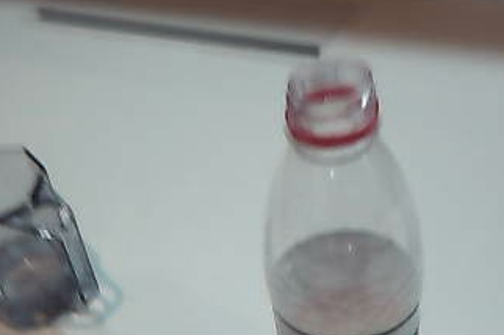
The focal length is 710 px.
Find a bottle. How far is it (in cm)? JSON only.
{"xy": [345, 270], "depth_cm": 26.6}
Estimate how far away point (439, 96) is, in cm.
60.1
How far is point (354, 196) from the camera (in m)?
0.25
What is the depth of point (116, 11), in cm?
83.1
